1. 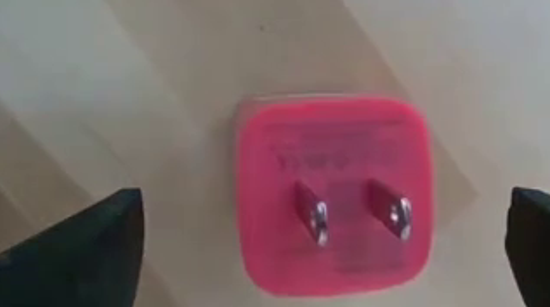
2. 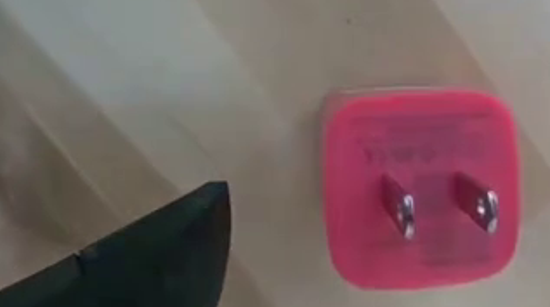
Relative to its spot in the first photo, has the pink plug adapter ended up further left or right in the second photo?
right
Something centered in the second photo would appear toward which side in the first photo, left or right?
left
